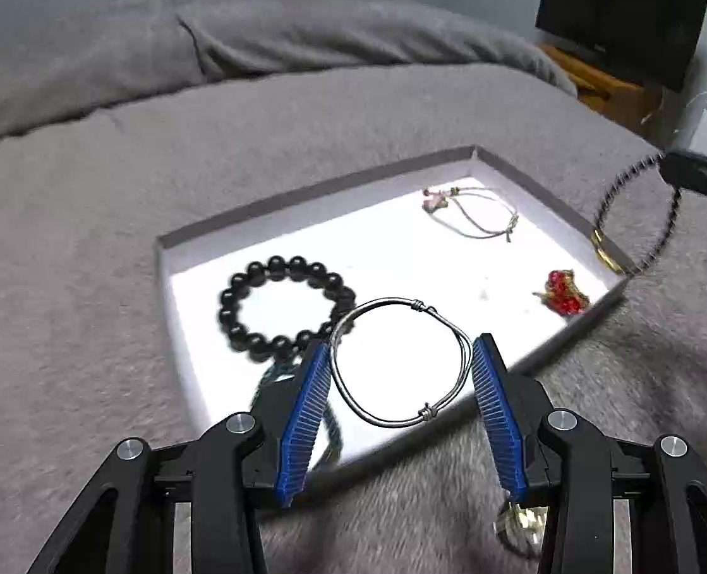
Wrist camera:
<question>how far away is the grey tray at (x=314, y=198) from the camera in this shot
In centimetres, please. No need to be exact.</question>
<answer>About 29 cm from the camera.</answer>
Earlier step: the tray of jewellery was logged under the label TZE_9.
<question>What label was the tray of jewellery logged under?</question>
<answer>The tray of jewellery was logged under the label TZE_9.</answer>
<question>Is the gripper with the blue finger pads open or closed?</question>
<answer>Open</answer>
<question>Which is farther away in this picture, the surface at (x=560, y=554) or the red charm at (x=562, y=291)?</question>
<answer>The more distant is the red charm at (x=562, y=291).</answer>
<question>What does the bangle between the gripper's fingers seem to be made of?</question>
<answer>Silver-coloured metal</answer>
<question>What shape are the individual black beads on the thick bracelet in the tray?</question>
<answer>Round, like small balls</answer>
